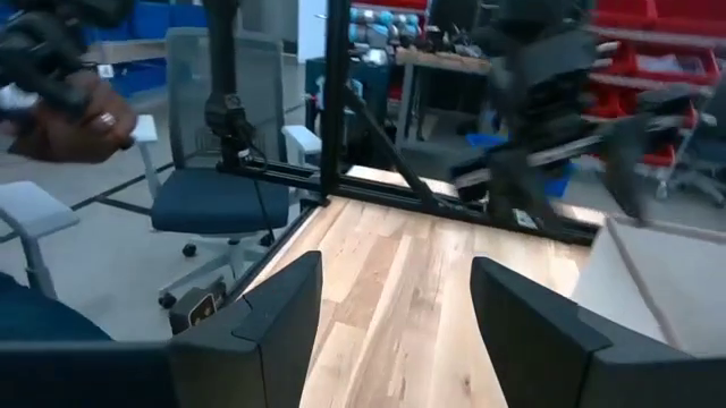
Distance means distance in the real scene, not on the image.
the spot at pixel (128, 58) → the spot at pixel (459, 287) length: 4.10 m.
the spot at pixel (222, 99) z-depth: 0.77 m.
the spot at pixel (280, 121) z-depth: 1.66 m.
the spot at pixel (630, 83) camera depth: 2.68 m.
